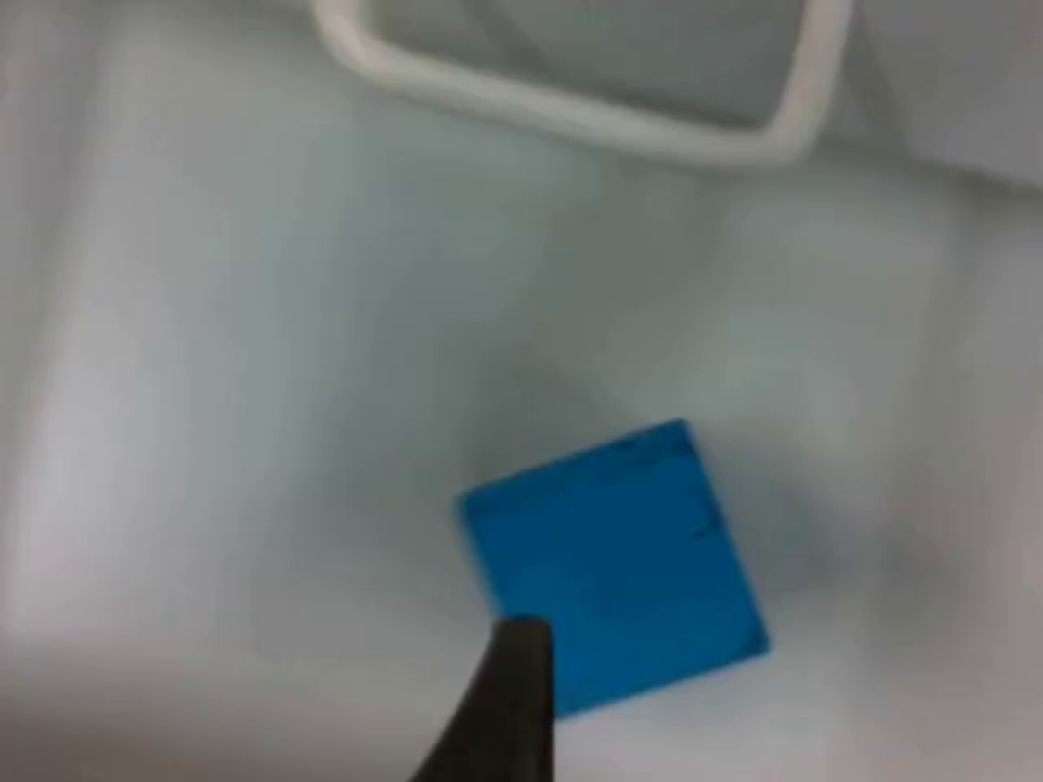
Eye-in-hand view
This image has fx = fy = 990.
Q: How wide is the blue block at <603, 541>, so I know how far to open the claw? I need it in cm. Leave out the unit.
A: 4.8
